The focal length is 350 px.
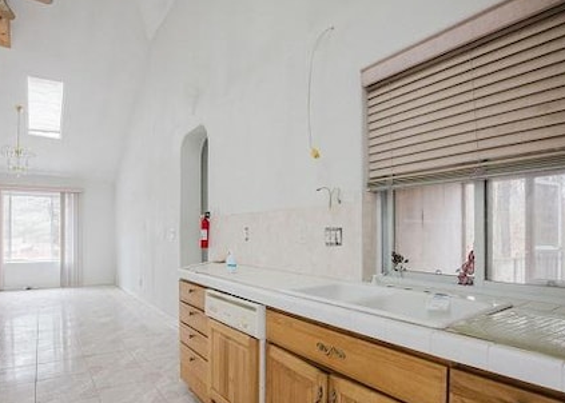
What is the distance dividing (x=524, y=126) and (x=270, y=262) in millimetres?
1699

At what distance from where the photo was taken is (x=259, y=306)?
64.0 inches

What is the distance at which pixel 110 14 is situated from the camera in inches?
189

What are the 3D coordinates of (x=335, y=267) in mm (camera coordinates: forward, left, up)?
(2008, -301, -387)

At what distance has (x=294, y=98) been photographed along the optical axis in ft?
7.88

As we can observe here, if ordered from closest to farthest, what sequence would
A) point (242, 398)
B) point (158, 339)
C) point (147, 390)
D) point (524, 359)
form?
point (524, 359) → point (242, 398) → point (147, 390) → point (158, 339)

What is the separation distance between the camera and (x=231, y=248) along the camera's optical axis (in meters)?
3.09

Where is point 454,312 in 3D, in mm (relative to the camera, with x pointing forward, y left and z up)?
(1378, -667, -440)

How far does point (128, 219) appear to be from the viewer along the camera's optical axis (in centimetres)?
655

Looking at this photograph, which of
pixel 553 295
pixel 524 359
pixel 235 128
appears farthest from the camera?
pixel 235 128

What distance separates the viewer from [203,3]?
3.62 metres

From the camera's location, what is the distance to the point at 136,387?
2538mm

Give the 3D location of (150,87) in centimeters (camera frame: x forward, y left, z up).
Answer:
(532, 200, 169)

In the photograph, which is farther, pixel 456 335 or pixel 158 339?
pixel 158 339

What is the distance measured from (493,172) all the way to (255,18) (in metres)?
2.16

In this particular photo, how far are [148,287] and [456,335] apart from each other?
510 cm

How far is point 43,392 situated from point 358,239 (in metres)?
2.55

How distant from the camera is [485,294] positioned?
1.46 m

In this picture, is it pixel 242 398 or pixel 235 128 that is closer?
pixel 242 398

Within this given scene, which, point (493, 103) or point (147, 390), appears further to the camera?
point (147, 390)

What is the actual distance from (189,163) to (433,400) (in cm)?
364

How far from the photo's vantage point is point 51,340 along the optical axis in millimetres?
3603

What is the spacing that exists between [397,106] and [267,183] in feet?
3.67
